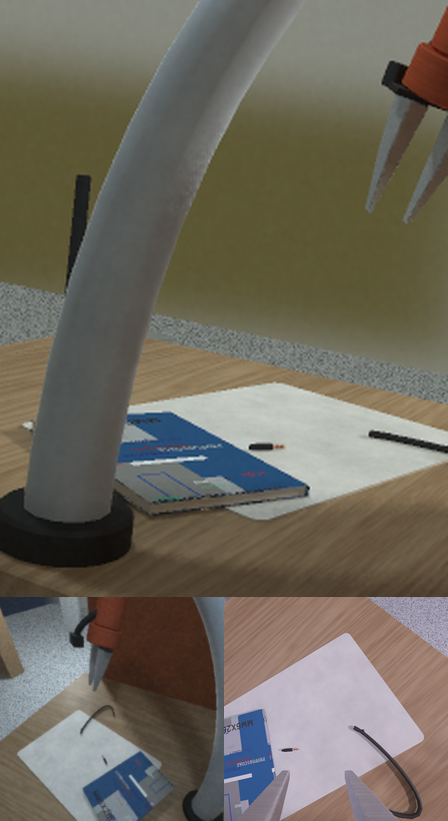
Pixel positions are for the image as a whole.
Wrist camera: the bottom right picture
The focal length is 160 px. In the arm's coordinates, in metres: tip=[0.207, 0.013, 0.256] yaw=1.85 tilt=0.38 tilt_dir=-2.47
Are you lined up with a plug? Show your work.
Plug: pixel (289, 749)
Going straight down, the gripper lands at: (333, 750)
Error right in the picture ≈ -0.089 m
Error up in the picture ≈ 0.001 m
Picture right, in the arm's axes = (cos(yaw), sin(yaw)) = (cos(1.85), sin(1.85)) = (-0.276, 0.961)
Picture up, in the arm's axes = (-sin(yaw), cos(yaw)) = (-0.961, -0.276)
Move = error right × picture right + error up × picture up = -0.089 × (-0.276, 0.961) + 0.001 × (-0.961, -0.276) = (0.024, -0.086) m
New position = tip + move = (0.207, 0.013) + (0.024, -0.086) = (0.231, -0.073) m
Length of the move = √(0.024² + (-0.086)²) = 0.089 m
Lined up (within 0.02 m)? 0.089 ≥ 0.02, so no
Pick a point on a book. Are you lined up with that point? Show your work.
Book: pixel (237, 763)
Going straight down, the gripper lands at: (333, 750)
Error right in the picture ≈ -0.198 m
Error up in the picture ≈ -0.027 m
Picture right, in the arm's axes = (cos(yaw), sin(yaw)) = (cos(1.85), sin(1.85)) = (-0.276, 0.961)
Picture up, in the arm's axes = (-sin(yaw), cos(yaw)) = (-0.961, -0.276)
Move = error right × picture right + error up × picture up = -0.198 × (-0.276, 0.961) + (-0.027) × (-0.961, -0.276) = (0.081, -0.183) m
New position = tip + move = (0.207, 0.013) + (0.081, -0.183) = (0.288, -0.170) m
Length of the move = √(0.081² + (-0.183)²) = 0.200 m
Lined up (within 0.02 m)? 0.200 ≥ 0.02, so no
